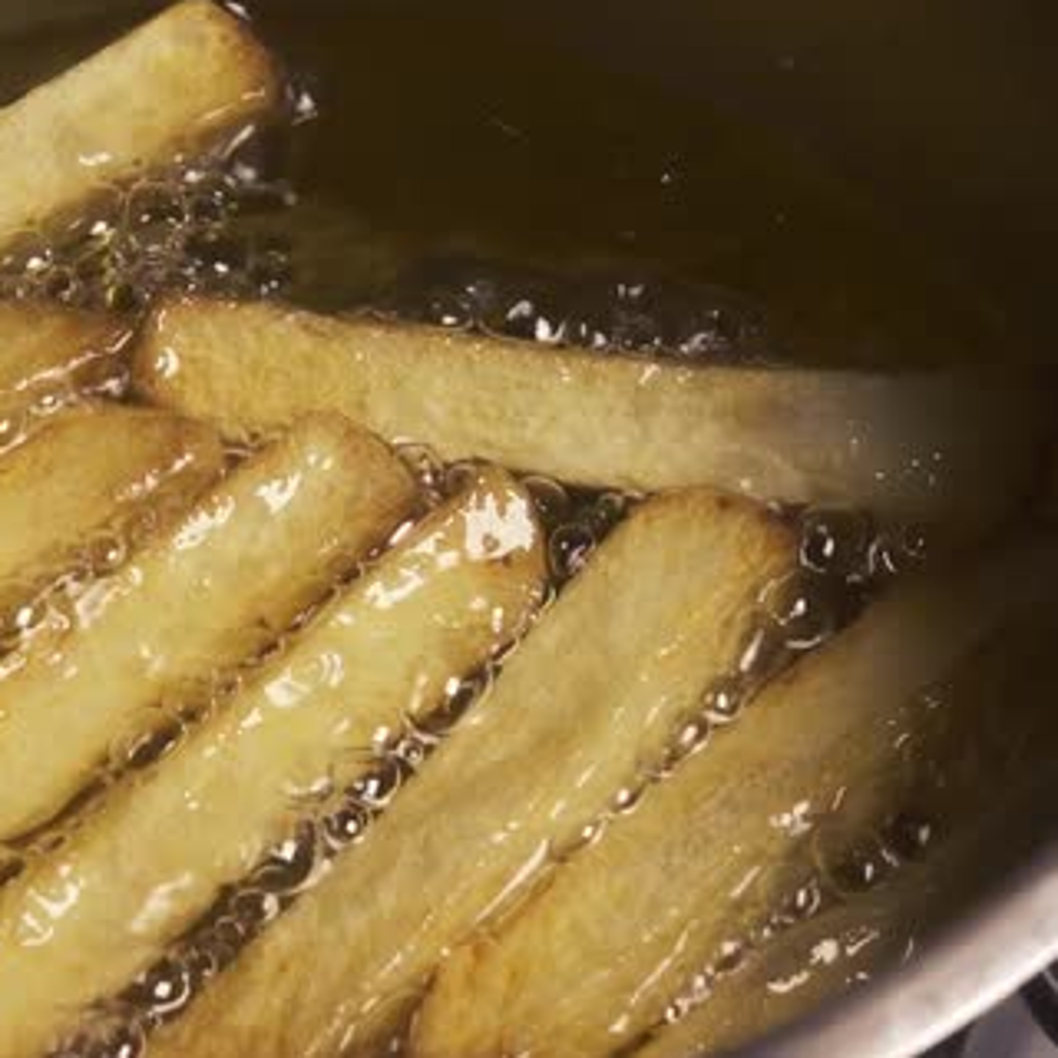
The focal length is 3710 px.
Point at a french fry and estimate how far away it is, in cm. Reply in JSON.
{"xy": [613, 408], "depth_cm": 33.5}
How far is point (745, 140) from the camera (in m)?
0.385
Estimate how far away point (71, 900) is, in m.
0.304
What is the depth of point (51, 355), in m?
0.346
